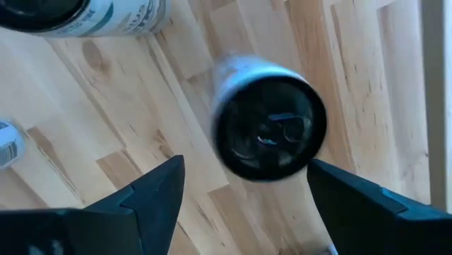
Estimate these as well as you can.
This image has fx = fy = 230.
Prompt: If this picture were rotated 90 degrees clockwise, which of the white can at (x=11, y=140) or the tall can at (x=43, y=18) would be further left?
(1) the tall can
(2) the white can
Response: 2

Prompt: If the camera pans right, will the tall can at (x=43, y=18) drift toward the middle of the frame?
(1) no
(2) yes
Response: 1

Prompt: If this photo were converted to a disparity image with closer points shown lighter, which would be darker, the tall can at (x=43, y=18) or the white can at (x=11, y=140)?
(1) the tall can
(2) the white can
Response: 2

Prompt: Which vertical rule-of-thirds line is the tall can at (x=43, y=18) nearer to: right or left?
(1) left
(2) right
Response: 1

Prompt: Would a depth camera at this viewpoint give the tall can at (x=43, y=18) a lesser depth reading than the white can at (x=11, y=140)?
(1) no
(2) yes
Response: 2

